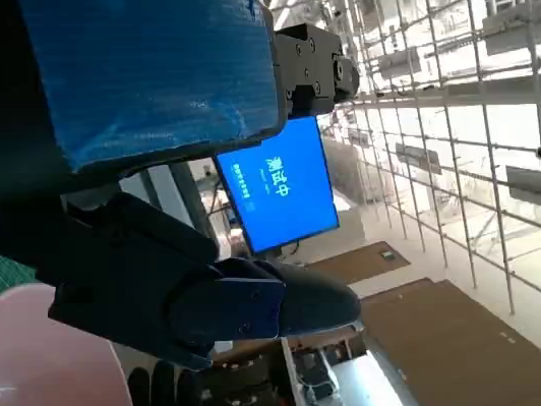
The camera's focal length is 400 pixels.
What's the difference between how far the point at (x=350, y=238) is and how far the point at (x=377, y=272) is from the camera? Use a full sentence.
The point at (x=350, y=238) is farther from the camera than the point at (x=377, y=272) by 0.70 meters.
Range to the point at (x=485, y=272)? Use a full sentence.
The distance from the camera to the point at (x=485, y=272) is 3.50 meters.
i need the depth for the point at (x=55, y=374)
Use a full sentence.
The z-distance from the camera to the point at (x=55, y=374) is 0.29 meters.
Please tell me the depth of the point at (x=176, y=184) as seen from the camera. Use a full sentence.
The point at (x=176, y=184) is at a depth of 1.10 meters.
Tell me the distance between the point at (x=485, y=272) and the point at (x=426, y=401). Use a full sentence.
The segment joining the point at (x=485, y=272) and the point at (x=426, y=401) has a length of 1.62 meters.
